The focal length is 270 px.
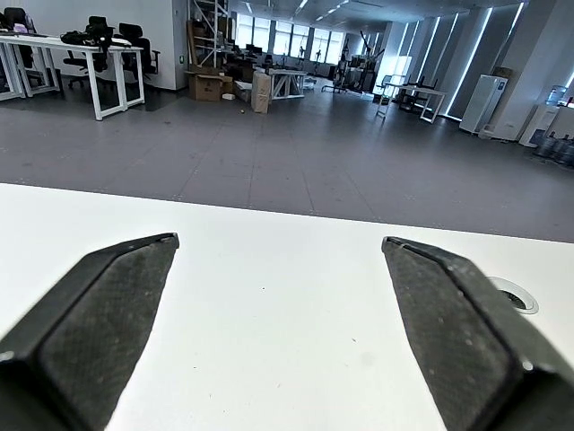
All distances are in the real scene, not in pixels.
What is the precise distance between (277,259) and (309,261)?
0.127 feet

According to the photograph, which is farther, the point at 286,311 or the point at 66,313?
the point at 286,311

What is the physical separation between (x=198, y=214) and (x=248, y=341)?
203 millimetres

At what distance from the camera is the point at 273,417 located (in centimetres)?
18.1

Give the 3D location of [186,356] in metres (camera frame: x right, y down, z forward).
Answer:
(-0.076, 0.095, 0.204)

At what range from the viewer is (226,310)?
245 mm

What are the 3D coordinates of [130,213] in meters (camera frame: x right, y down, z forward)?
(-0.200, -0.021, 0.346)

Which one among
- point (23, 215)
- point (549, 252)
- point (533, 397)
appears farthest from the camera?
point (549, 252)

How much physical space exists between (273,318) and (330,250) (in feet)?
0.428

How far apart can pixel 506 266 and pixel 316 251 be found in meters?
0.271

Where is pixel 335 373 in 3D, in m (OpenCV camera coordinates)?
(0.038, 0.112, 0.212)

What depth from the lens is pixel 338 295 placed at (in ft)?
0.924

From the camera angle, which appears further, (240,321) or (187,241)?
(187,241)

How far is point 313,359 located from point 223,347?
72 millimetres

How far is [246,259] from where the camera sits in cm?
30.6

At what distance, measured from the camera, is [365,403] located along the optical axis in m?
0.196

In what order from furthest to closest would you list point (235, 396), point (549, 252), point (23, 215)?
point (549, 252) > point (23, 215) > point (235, 396)

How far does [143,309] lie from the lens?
0.077 metres

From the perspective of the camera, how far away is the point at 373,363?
0.224 m

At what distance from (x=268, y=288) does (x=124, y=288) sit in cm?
21.3

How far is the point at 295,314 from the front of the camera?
0.830 feet

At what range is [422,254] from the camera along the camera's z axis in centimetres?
7.5

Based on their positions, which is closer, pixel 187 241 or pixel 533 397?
pixel 533 397
